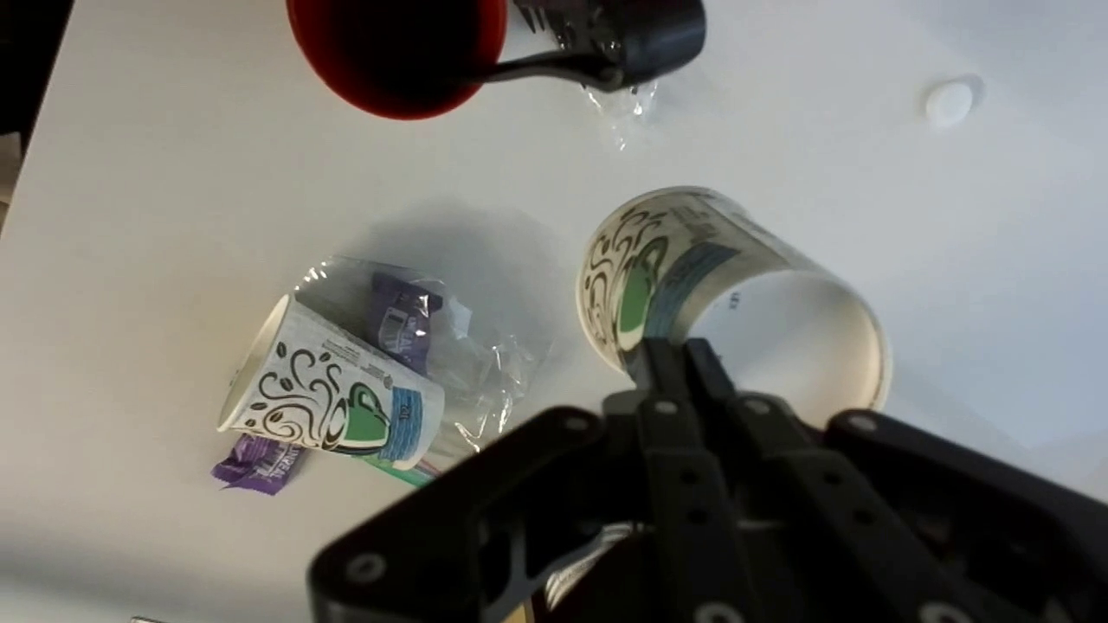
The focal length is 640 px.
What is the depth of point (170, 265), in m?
0.392
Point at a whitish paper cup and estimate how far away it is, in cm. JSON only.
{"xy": [690, 275], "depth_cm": 17.7}
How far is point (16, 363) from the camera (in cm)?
40.1
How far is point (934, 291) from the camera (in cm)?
49.7
